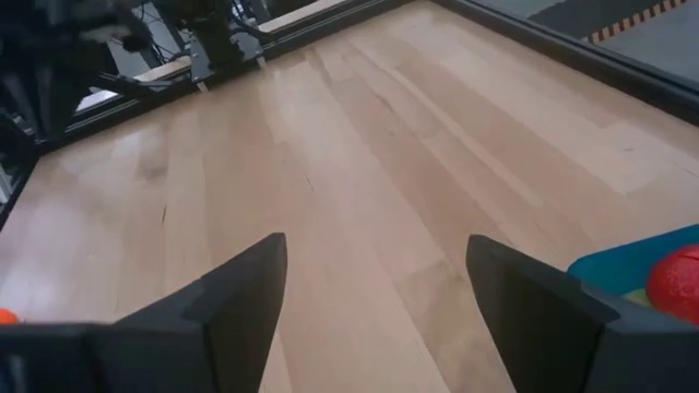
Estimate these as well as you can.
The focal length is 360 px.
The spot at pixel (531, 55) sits 43 cm from the camera.
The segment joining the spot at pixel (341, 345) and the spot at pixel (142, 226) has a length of 28 cm.
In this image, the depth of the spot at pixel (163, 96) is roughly 60 cm.
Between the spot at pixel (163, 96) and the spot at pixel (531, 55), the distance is 56 cm.
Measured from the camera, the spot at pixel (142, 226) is 40 cm away.
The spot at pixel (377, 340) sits 24 cm from the camera.
